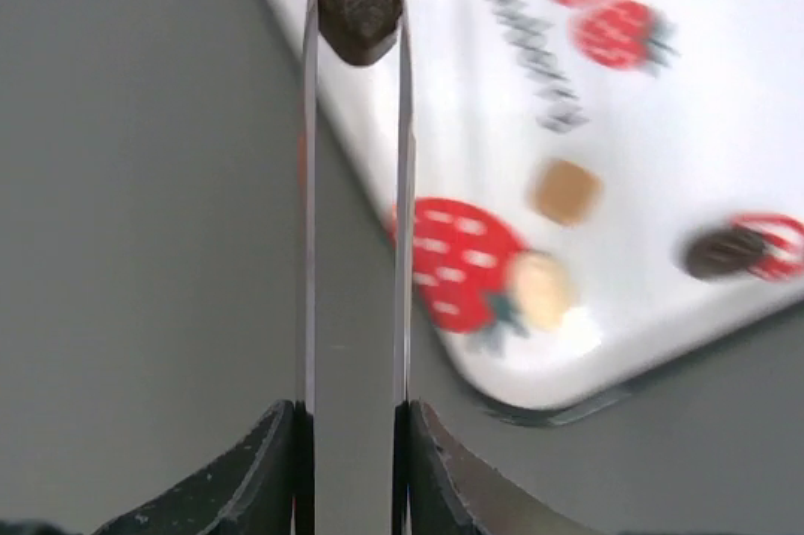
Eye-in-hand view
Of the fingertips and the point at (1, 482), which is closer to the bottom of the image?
the point at (1, 482)
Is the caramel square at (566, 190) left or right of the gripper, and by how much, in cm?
right by 9.8 centimetres
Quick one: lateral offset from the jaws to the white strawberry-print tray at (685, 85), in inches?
right by 6.0 inches
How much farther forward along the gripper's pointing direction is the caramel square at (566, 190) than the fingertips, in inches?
about 5.9 inches
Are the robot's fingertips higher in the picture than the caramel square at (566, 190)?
no
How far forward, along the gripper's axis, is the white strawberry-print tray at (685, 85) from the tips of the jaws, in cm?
about 17.9 centimetres
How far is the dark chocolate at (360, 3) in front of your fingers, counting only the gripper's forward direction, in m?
about 0.100 metres
